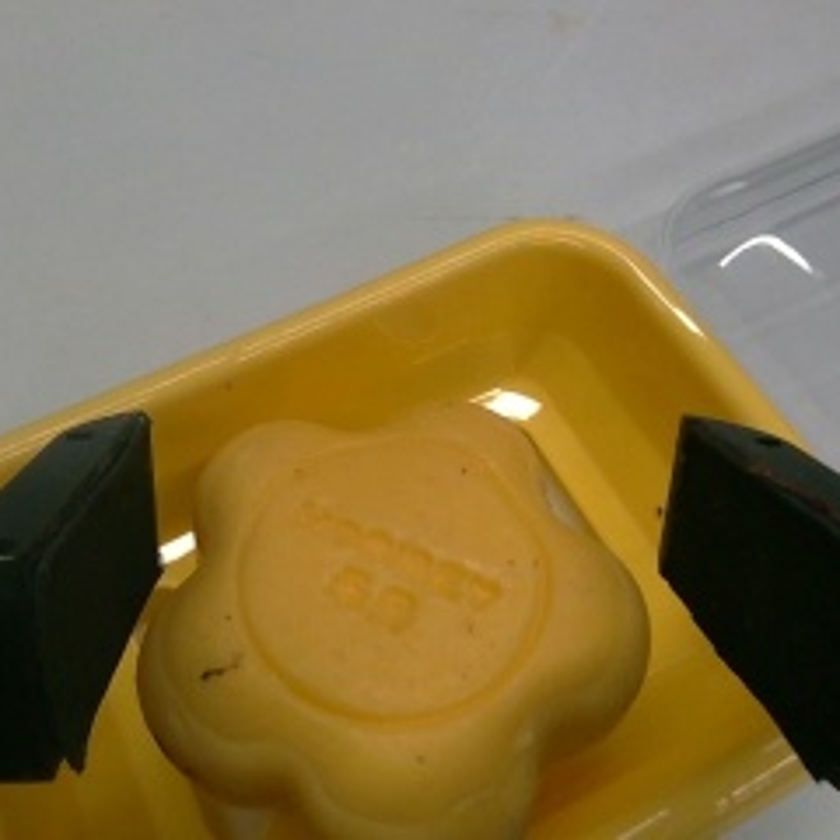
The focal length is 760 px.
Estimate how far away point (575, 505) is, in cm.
13.9
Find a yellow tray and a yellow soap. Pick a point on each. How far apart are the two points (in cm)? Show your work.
Yellow tray: at (418, 330), depth: about 13.3 cm
Yellow soap: at (390, 614), depth: about 9.3 cm
Offset across the image: about 4.0 cm
Depth offset = 13.3 - 9.3 = 4.0 cm
Straight-line distance = sqrt(offset across the image^2 + depth offset^2) = sqrt(4.0^2 + 4.0^2) = 5.7 cm
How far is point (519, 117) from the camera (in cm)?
19.3
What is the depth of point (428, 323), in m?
0.133
